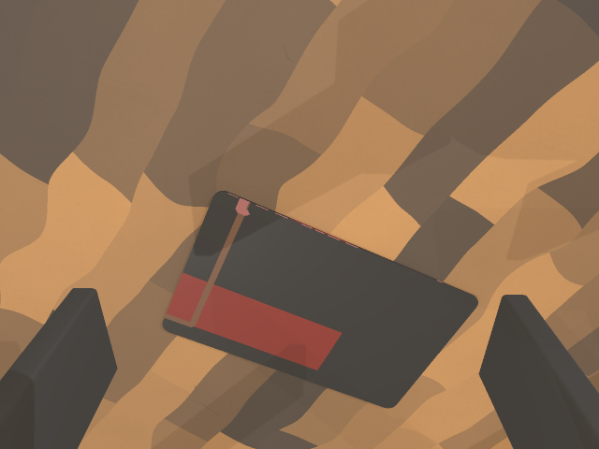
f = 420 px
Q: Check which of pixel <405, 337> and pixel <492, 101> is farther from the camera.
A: pixel <405, 337>
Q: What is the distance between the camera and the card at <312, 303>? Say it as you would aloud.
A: five inches
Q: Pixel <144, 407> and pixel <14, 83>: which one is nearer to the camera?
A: pixel <14, 83>
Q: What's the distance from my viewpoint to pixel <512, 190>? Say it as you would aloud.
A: four inches
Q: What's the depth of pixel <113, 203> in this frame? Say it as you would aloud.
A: five inches
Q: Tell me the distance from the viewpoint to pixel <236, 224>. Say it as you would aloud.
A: five inches
